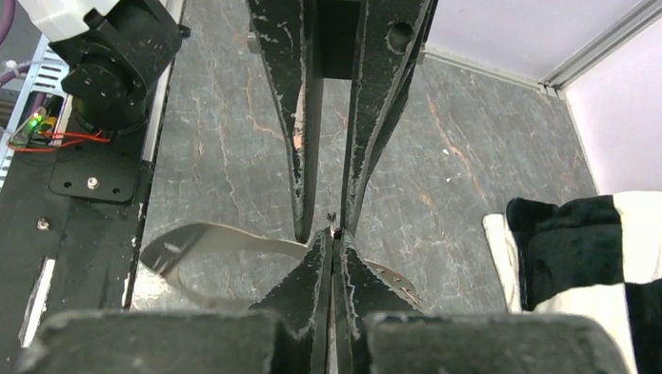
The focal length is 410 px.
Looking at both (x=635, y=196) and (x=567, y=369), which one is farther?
(x=635, y=196)

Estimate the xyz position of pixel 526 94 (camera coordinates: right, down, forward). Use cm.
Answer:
(35.7, -16.9, 74.5)

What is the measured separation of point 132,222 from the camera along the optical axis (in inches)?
15.43

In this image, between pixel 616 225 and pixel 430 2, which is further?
pixel 616 225

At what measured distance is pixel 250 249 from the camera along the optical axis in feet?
1.396

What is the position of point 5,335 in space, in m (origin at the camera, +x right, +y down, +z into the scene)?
(-0.252, 0.115, 0.318)

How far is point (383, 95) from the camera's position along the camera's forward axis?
5.32 inches

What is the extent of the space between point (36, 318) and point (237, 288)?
16.2 centimetres

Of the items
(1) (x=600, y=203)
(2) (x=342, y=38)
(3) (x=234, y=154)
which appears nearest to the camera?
(2) (x=342, y=38)

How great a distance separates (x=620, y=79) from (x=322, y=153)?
592 mm

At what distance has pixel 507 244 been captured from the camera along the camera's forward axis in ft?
1.768

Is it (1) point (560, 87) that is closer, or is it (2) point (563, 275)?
(2) point (563, 275)

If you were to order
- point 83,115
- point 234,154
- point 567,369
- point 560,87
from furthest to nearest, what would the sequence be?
point 560,87 > point 234,154 > point 83,115 > point 567,369

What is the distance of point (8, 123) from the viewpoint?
1.269ft

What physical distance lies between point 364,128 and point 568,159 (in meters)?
0.700

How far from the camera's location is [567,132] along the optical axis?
0.746 meters

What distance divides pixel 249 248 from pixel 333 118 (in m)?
0.214

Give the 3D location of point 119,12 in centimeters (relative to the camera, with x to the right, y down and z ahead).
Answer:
(-15.9, -13.1, 31.1)

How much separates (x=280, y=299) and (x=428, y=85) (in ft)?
2.020

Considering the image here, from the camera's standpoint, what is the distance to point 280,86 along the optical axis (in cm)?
13.6

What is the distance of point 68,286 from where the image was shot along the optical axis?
34.8 centimetres

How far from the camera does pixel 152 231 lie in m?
0.397

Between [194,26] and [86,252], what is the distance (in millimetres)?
309
